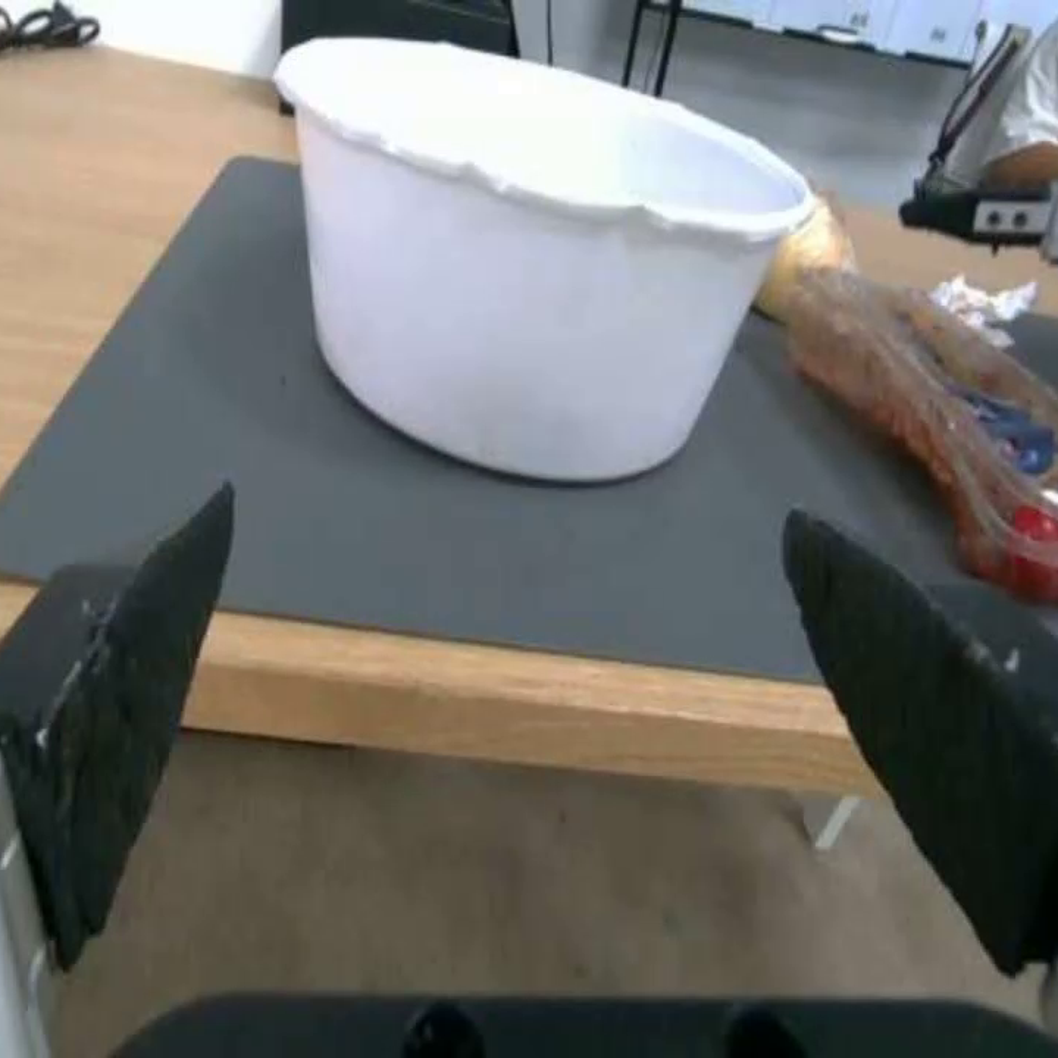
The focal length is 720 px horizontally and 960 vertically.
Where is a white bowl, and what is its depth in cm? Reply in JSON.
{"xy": [541, 244], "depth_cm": 23.9}
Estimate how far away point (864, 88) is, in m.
2.822
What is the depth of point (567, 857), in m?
1.109
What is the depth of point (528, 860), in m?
1.093
